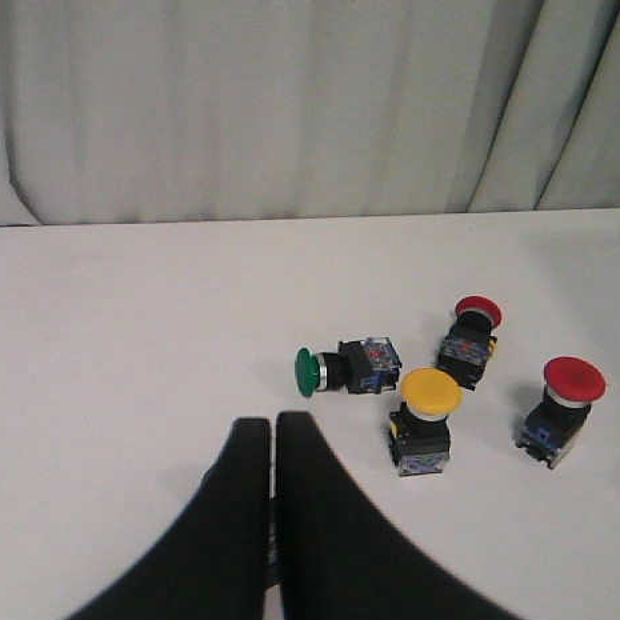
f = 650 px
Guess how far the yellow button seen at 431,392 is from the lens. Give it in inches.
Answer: I'd estimate 16.5 inches.
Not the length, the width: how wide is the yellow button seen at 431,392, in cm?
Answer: Somewhere near 3.8 centimeters.
